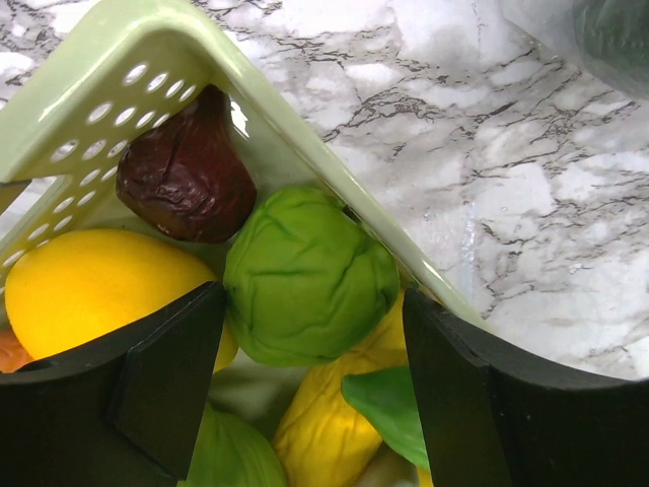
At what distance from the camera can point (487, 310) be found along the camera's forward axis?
0.218 metres

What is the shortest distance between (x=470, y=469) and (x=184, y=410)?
7.5cm

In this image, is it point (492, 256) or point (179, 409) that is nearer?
point (179, 409)

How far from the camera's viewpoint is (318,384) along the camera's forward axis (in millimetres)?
183

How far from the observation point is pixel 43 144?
0.096m

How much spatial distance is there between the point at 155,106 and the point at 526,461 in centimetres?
13.8

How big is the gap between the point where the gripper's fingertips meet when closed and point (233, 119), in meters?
0.086

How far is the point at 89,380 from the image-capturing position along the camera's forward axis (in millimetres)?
67

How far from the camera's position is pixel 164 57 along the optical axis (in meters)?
0.106

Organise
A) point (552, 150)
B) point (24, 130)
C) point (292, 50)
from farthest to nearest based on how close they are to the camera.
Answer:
point (552, 150)
point (292, 50)
point (24, 130)

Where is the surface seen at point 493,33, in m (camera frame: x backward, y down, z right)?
(-0.175, -0.095, 0.074)

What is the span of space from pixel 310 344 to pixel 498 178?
0.127 m

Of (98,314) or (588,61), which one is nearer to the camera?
(98,314)

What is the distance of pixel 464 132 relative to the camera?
0.613ft

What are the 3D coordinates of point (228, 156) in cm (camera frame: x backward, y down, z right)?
(-14.4, -3.3, -3.6)

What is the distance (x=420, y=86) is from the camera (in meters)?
0.179

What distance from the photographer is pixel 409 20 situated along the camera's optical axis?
170mm

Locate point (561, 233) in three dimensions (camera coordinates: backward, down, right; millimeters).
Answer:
(-208, -8, 123)

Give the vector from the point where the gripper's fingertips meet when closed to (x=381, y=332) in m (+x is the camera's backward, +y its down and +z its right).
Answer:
(-0.022, 0.017, 0.030)

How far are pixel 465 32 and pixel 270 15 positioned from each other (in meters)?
0.085

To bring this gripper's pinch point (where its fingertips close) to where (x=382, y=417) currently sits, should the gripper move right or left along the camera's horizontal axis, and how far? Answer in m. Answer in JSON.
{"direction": "right", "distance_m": 0.025}

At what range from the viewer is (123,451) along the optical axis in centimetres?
7.8

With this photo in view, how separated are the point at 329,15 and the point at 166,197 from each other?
0.338ft

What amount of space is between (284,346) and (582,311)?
0.182 meters

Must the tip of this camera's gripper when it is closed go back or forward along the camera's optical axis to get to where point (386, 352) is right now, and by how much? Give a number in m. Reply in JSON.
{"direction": "forward", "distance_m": 0.021}

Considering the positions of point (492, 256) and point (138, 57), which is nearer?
point (138, 57)

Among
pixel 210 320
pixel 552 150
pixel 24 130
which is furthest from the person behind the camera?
pixel 552 150
